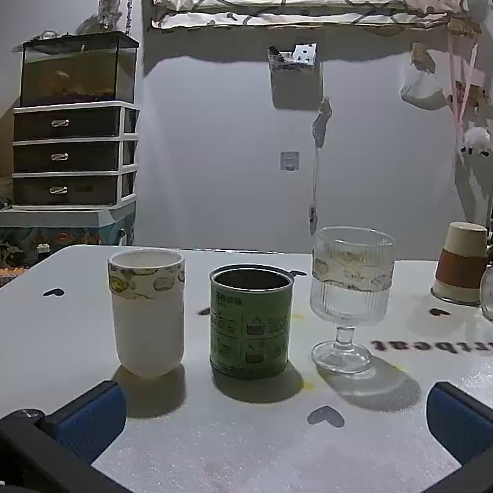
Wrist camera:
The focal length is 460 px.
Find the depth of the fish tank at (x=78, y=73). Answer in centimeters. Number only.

106

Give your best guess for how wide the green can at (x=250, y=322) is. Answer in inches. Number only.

3

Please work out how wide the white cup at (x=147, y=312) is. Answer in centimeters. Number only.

6

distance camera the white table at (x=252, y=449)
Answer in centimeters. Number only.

30

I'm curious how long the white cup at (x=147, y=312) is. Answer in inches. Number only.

4

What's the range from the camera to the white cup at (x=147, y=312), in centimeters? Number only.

35

